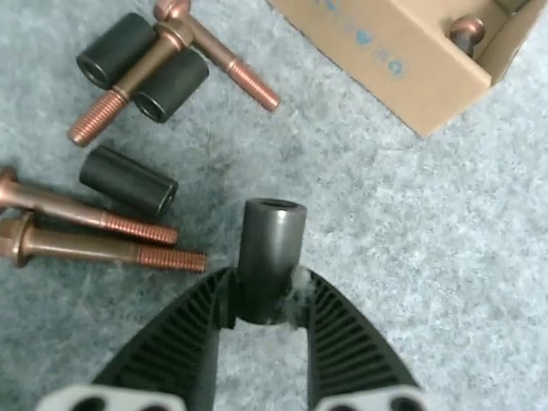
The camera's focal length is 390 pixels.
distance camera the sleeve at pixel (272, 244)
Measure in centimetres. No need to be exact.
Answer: 11 cm
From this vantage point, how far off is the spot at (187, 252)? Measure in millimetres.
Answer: 154 mm
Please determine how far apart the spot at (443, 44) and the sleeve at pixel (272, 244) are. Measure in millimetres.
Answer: 126 mm
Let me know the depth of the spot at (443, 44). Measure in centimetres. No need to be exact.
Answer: 17 cm
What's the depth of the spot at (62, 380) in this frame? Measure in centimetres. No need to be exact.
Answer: 13 cm
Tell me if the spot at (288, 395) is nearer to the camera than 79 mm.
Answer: nope
